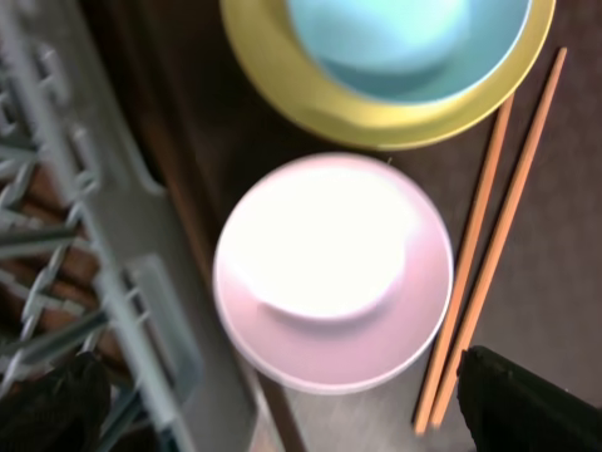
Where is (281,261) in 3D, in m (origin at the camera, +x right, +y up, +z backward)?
(-0.012, -0.021, -0.244)

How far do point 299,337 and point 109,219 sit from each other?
0.398 feet

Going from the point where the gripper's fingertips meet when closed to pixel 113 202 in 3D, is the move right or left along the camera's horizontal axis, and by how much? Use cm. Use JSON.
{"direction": "left", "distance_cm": 8.1}

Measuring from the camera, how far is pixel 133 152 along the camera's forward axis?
0.222 m

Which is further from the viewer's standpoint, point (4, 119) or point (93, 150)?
point (4, 119)

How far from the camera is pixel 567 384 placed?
0.847 feet

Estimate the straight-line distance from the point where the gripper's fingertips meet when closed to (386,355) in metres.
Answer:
0.129

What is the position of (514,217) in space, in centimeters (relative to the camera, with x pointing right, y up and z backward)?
(12.8, 0.5, -25.2)

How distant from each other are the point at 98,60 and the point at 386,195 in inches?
7.16

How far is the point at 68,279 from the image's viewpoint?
244 millimetres

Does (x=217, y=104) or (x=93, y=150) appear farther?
(x=217, y=104)

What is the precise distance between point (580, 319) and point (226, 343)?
21.6 cm

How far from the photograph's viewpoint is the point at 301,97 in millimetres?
236

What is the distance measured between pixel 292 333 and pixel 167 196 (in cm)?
10.8

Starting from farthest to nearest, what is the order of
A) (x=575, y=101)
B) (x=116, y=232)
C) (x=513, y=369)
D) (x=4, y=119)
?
(x=575, y=101) > (x=4, y=119) > (x=116, y=232) > (x=513, y=369)

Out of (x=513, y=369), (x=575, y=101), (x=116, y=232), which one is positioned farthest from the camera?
(x=575, y=101)

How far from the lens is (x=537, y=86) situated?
248mm

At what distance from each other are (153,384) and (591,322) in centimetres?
25.6

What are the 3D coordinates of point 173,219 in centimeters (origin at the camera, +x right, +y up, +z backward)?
(-7.5, 0.4, -23.5)

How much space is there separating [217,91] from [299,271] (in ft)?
0.389

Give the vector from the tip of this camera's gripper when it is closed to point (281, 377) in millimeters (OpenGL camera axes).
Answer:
(-4, -42, -109)

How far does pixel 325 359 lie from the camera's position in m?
0.220

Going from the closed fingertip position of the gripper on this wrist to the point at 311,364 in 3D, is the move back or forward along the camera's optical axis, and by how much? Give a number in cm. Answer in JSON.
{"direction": "forward", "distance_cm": 12.1}

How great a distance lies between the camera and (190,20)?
23.9cm

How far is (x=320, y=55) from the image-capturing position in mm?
238

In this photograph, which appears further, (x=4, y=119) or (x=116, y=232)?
(x=4, y=119)

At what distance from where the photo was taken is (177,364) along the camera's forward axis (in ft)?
0.613
